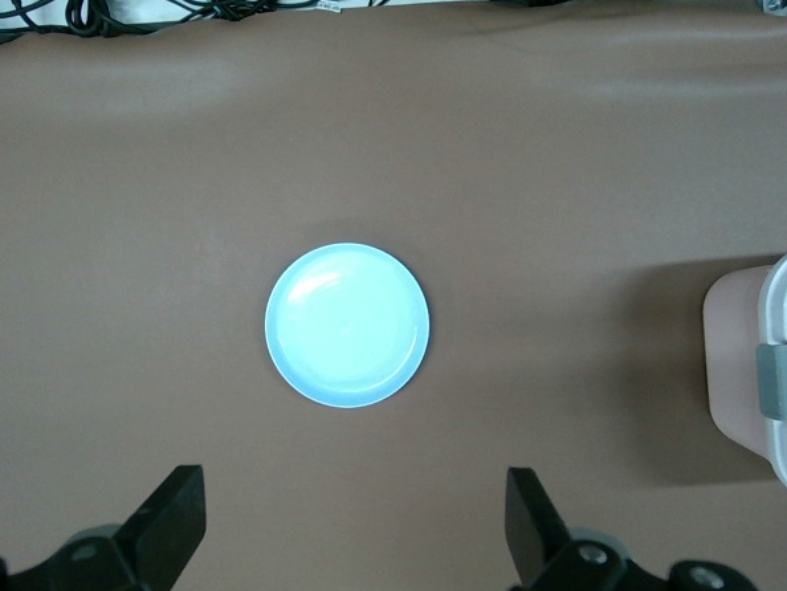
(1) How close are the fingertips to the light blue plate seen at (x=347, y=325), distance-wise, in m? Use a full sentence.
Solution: The gap from the gripper tips to the light blue plate is around 0.430 m.
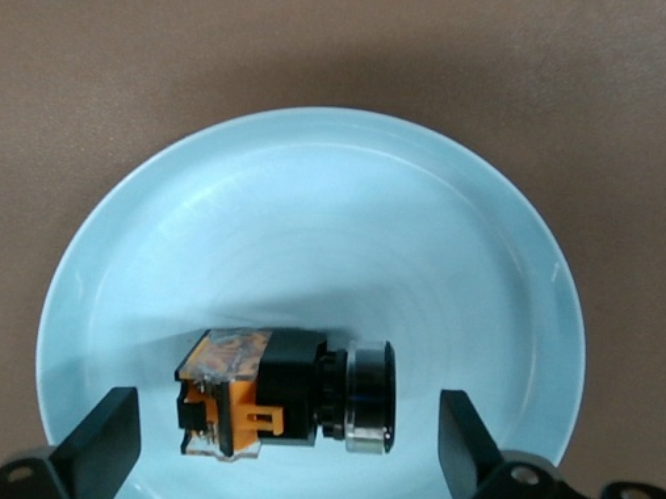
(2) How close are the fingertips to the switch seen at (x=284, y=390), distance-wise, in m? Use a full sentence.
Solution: The gap from the gripper tips to the switch seen at (x=284, y=390) is around 0.018 m.
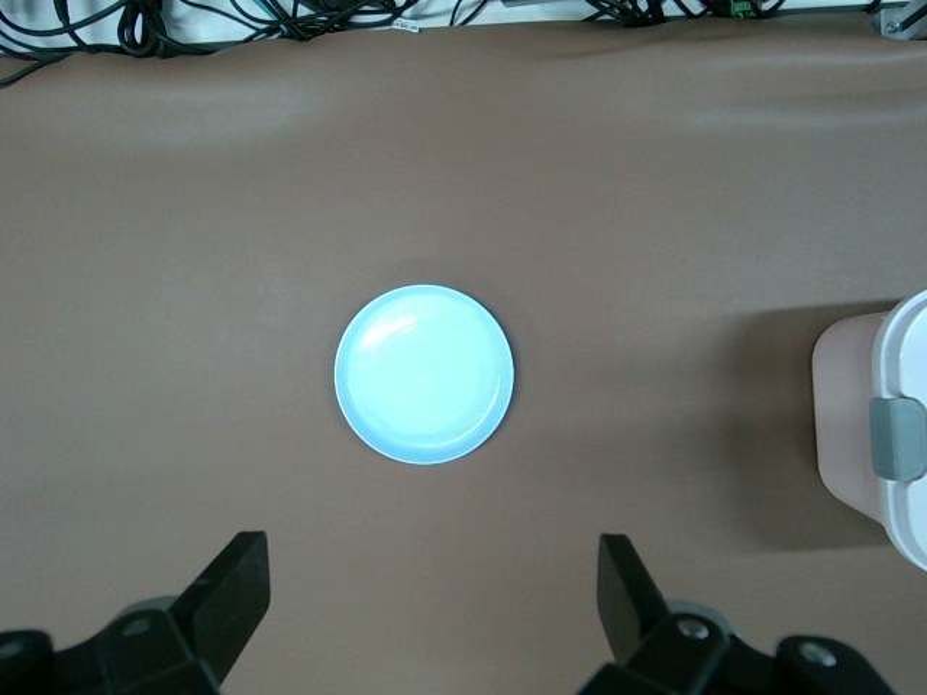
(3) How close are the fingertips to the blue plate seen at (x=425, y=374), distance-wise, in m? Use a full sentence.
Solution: The gap from the gripper tips to the blue plate is around 0.432 m.
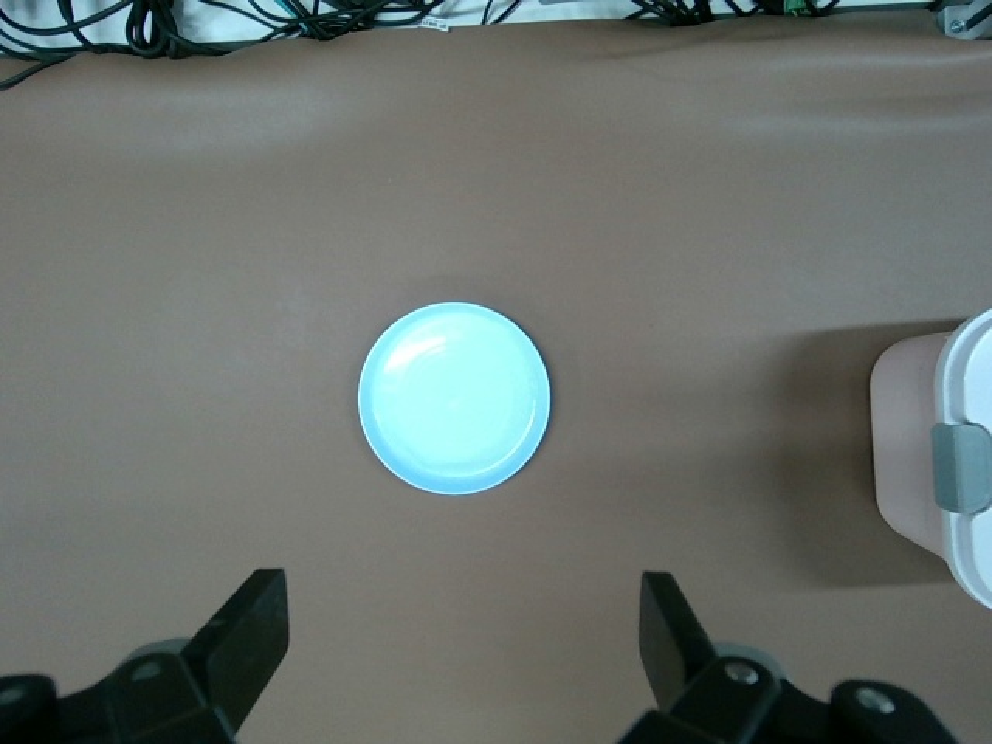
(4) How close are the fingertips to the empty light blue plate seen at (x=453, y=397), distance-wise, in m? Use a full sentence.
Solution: The gap from the gripper tips to the empty light blue plate is around 0.431 m.
